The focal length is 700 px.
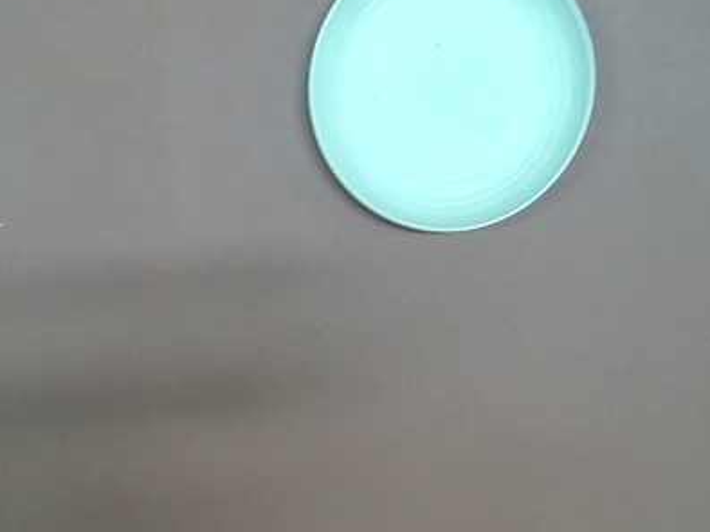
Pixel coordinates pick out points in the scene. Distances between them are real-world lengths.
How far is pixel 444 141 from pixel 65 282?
34.6 centimetres

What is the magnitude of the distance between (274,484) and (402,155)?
1.039 feet

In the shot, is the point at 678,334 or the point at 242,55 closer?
the point at 242,55

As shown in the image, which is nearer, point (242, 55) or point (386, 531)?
point (242, 55)

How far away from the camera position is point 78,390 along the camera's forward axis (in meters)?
0.612

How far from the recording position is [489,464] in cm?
63.5

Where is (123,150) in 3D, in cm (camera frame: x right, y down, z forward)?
(-19.5, -9.6, 58.4)

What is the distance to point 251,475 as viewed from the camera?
2.064 ft

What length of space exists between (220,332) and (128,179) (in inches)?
6.00

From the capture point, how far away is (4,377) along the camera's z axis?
608 mm

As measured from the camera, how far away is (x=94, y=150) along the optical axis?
584 millimetres

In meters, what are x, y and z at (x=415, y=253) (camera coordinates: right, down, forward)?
(0.051, -0.010, 0.605)

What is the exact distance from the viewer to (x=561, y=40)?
1.880 feet

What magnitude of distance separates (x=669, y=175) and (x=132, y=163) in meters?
0.451

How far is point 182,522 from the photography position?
0.634 meters

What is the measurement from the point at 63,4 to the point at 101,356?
295 mm

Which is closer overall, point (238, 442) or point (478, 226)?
point (478, 226)

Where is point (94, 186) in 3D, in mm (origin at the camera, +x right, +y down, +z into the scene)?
(-221, -67, 588)

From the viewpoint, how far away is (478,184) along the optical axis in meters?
0.594

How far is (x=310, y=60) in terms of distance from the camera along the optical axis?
1.902 feet

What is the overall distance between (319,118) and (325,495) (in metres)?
0.337
